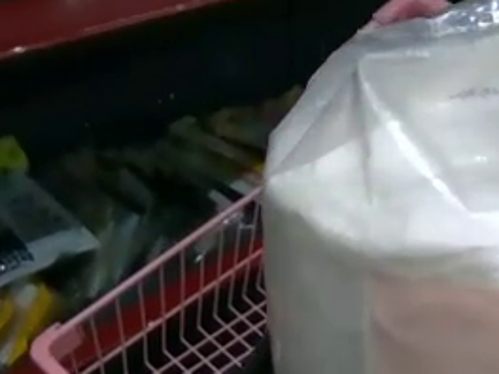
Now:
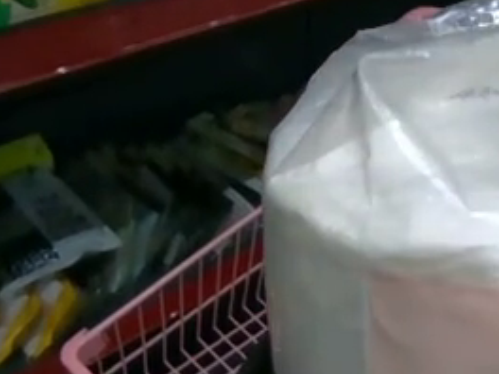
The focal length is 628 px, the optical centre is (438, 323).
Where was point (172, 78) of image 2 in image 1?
[153, 79]
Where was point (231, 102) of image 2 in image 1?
[214, 106]
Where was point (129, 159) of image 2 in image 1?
[108, 162]
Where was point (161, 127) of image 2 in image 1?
[142, 130]
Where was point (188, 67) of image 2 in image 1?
[168, 67]
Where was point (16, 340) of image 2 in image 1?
out of view
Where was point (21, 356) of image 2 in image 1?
out of view
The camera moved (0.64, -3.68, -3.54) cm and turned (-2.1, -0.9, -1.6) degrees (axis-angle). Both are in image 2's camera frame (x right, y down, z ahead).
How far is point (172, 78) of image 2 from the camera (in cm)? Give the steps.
Same point in image 1: (153, 79)
Lens distortion: small
Corrected for the turn = (153, 79) rotated by (2.1, 0.9, 1.6) degrees = (168, 46)
Shift in y = 46 - 78 = -32 px
Pixels from centre = 46 - 323 = -277 px
Depth = (focal length * move down - pixels from centre * move ahead) / shift = (628 * (-3.68) - (-277) * (-3.54)) / (-32) = (-2311.04 - 980.58) / (-32) = -3291.62 / (-32) = 102.9 cm
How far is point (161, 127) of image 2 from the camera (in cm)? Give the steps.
Same point in image 1: (142, 130)
Lens distortion: small
Corrected for the turn = (142, 130) rotated by (2.1, 0.9, 1.6) degrees = (156, 98)
Shift in y = 98 - 127 = -29 px
Pixels from centre = 98 - 323 = -225 px
Depth = (focal length * move down - pixels from centre * move ahead) / shift = (628 * (-3.68) - (-225) * (-3.54)) / (-29) = (-2311.04 - 796.5) / (-29) = -3107.54 / (-29) = 107.2 cm
